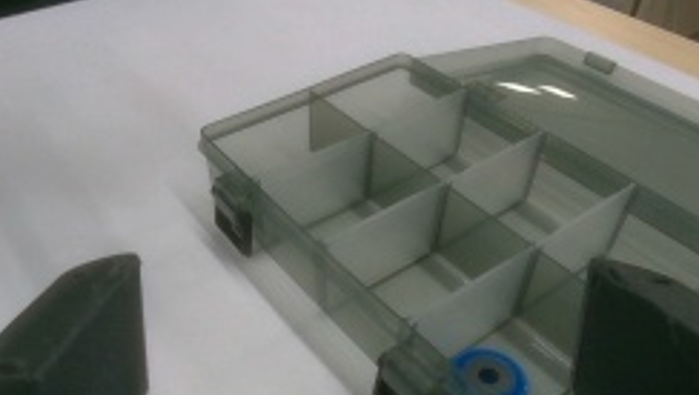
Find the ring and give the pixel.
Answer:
[488, 379]

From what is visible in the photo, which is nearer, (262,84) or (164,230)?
(164,230)

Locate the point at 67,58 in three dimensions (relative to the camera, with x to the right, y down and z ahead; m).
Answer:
(-0.192, -0.094, 0.415)

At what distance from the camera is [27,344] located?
0.188ft

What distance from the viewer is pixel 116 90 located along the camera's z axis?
1.266 feet

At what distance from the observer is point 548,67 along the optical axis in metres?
0.410

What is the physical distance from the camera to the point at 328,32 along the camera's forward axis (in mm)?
453

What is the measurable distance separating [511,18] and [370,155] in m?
0.241

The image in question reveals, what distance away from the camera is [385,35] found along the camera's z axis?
1.487ft

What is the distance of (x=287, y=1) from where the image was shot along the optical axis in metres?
0.492

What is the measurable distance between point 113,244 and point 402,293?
0.135 metres

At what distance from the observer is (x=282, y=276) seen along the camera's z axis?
0.890 ft

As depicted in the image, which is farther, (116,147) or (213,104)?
(213,104)

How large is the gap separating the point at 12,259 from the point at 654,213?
0.914ft

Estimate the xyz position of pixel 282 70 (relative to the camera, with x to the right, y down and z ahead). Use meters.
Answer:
(-0.045, -0.083, 0.412)

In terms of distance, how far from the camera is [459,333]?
0.231m

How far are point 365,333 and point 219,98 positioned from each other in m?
0.210

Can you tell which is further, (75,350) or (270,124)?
(270,124)
